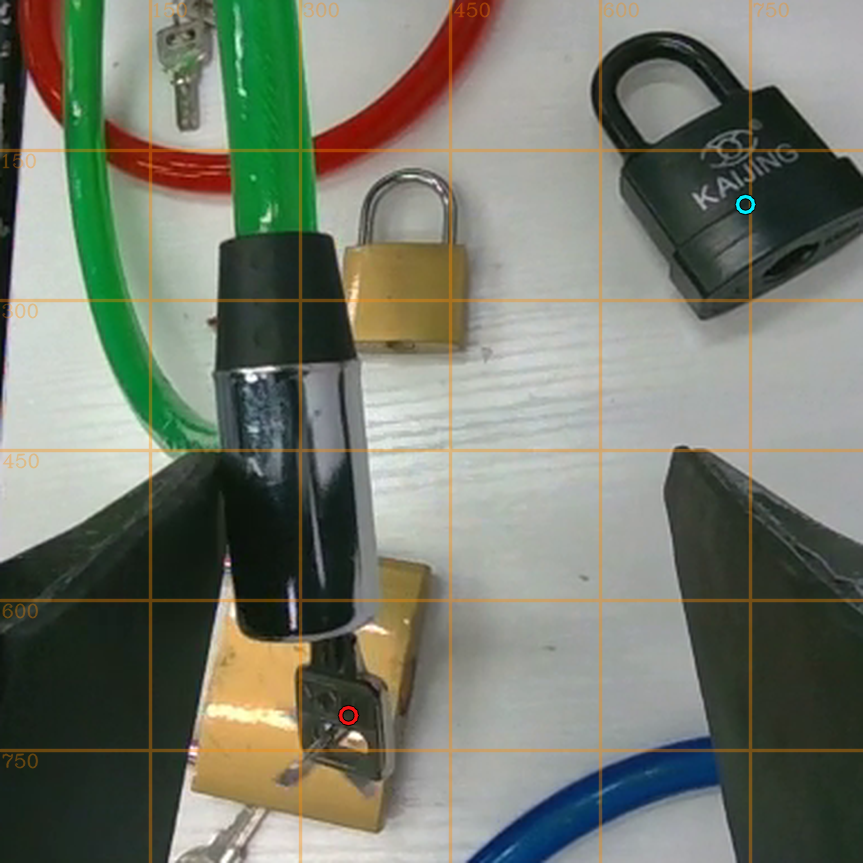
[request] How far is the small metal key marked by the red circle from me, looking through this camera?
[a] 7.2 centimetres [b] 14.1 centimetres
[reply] b
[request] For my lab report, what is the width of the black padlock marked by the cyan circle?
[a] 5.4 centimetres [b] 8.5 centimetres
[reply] a
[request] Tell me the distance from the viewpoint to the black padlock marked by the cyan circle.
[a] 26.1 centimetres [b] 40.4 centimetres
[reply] a
